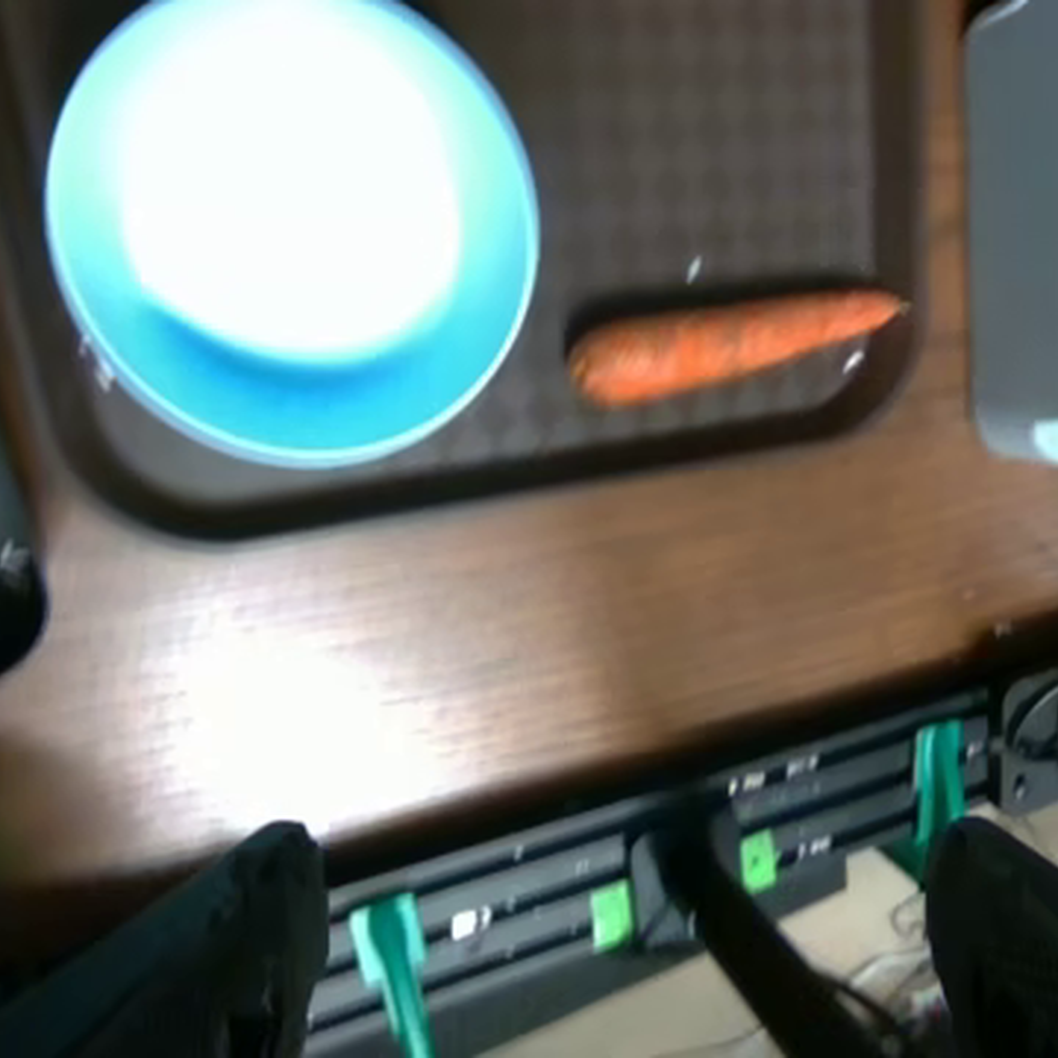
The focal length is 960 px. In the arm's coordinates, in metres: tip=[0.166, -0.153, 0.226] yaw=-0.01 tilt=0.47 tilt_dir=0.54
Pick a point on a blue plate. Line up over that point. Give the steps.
Blue plate: at (289, 407)
Where the gripper would land: (324, 488)
Gap right in the picture ≈ -0.011 m
Gap up in the picture ≈ 0.028 m
Picture right, in the arm's axes = (cos(yaw), sin(yaw)) = (cos(-0.01), sin(-0.01)) = (1.000, -0.010)
Picture up, in the arm's axes = (-sin(yaw), cos(yaw)) = (0.010, 1.000)
Move = gap right * picture right + gap up * picture up = -0.011 * (1.000, -0.010) + 0.028 * (0.010, 1.000) = (-0.011, 0.028) m
New position = tip + move = (0.166, -0.153) + (-0.011, 0.028) = (0.155, -0.125) m
Length of the move = sqrt((-0.011)^2 + 0.028^2) = 0.030 m
Lined up already (within 0.02 m)? 0.030 >= 0.02, so no
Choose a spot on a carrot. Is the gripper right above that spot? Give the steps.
Carrot: at (648, 357)
Where the gripper would land: (324, 488)
Gap right in the picture ≈ 0.099 m
Gap up in the picture ≈ 0.042 m
Picture right, in the arm's axes = (cos(yaw), sin(yaw)) = (cos(-0.01), sin(-0.01)) = (1.000, -0.010)
Picture up, in the arm's axes = (-sin(yaw), cos(yaw)) = (0.010, 1.000)
Move = gap right * picture right + gap up * picture up = 0.099 * (1.000, -0.010) + 0.042 * (0.010, 1.000) = (0.099, 0.041) m
New position = tip + move = (0.166, -0.153) + (0.099, 0.041) = (0.265, -0.112) m
Length of the move = sqrt(0.099^2 + 0.041^2) = 0.107 m
Lined up (within 0.02 m)? 0.107 >= 0.02, so no
